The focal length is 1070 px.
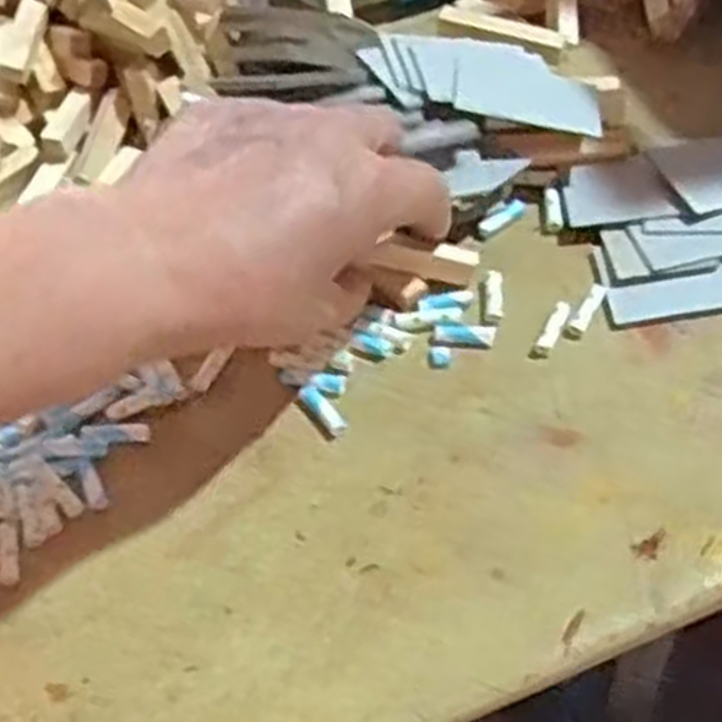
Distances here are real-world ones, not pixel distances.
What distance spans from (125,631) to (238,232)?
0.135 meters

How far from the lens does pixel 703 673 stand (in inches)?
41.59

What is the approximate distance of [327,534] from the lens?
0.363 meters

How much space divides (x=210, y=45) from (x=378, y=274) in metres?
0.148

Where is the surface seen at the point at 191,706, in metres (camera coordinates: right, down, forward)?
(-0.053, 0.108, 0.328)

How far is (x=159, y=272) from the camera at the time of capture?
30.4cm

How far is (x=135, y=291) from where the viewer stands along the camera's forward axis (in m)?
0.297

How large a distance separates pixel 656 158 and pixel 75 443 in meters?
0.259

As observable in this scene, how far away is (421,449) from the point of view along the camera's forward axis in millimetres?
382

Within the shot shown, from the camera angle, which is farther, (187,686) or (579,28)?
(579,28)

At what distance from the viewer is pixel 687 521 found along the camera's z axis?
0.350 m

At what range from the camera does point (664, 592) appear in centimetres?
33.5

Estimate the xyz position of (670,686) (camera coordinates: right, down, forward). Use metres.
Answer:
(0.321, 0.336, 1.069)

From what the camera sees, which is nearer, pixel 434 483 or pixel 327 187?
pixel 327 187

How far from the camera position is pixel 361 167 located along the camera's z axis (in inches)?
13.44

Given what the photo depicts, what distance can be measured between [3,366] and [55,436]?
0.122 metres

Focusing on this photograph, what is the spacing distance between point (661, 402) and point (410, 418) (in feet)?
0.300

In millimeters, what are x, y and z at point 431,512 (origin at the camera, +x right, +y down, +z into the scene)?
(24, 52, 364)

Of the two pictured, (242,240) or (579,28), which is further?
(579,28)

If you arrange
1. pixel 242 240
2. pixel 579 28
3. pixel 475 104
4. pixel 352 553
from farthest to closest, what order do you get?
pixel 579 28
pixel 475 104
pixel 352 553
pixel 242 240

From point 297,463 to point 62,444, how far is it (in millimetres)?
86

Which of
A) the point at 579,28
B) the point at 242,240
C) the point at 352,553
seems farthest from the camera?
the point at 579,28

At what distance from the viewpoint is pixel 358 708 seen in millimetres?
321
